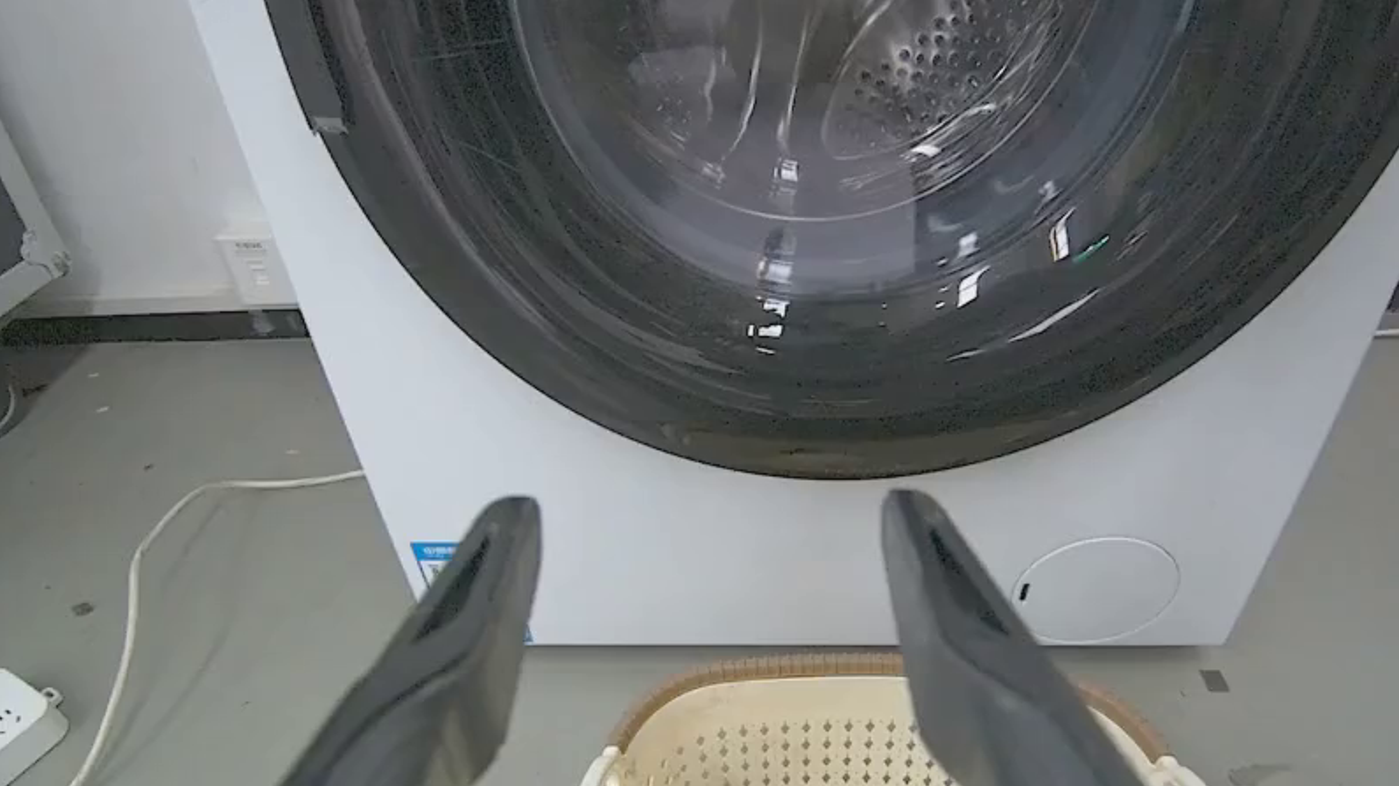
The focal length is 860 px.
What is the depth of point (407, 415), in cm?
53.9
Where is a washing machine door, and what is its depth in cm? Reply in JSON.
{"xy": [873, 88], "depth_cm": 44.8}
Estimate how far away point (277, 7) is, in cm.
35.5
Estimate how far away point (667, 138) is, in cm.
46.6
